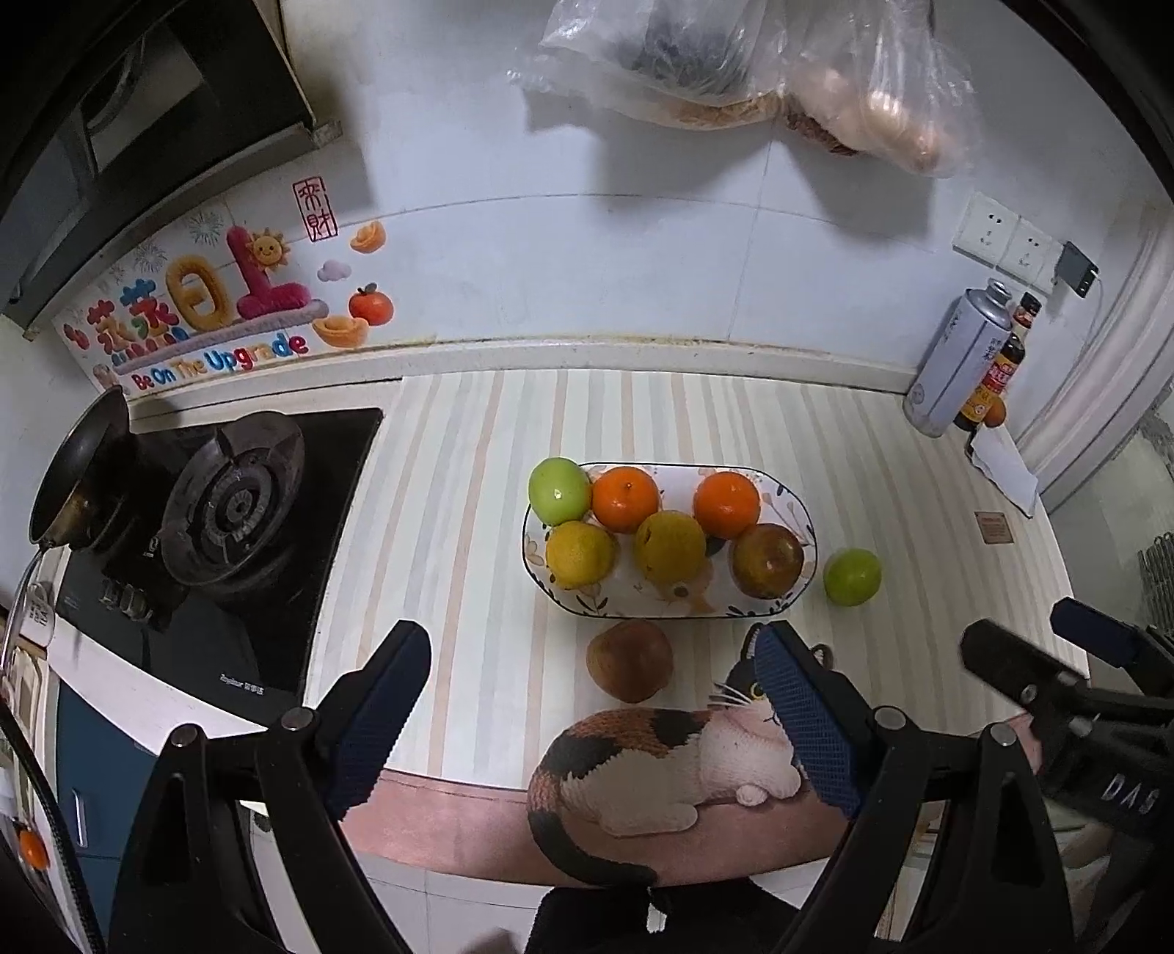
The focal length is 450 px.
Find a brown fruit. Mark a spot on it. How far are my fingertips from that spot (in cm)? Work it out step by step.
Where the fingertips would meet: at (589, 616), depth: about 13.1 cm
Brown fruit: at (630, 660), depth: about 31.5 cm
Ahead = object depth - fingertip depth = 31.5 - 13.1 = 18.4 cm
Right of the fingertips: about 3.0 cm
Down from the fingertips: about 8.3 cm
Distance = sqrt(ahead^2 + right^2 + down^2) = sqrt(18.4^2 + 3.0^2 + 8.3^2) = 20.4 cm
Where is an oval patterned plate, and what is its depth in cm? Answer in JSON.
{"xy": [805, 519], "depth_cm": 41.2}
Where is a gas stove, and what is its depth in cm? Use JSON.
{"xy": [227, 505], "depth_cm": 43.4}
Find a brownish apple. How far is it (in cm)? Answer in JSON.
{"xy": [767, 561], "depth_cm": 35.0}
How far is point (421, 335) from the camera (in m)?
0.528
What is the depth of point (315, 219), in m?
0.363
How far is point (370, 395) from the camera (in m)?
0.551
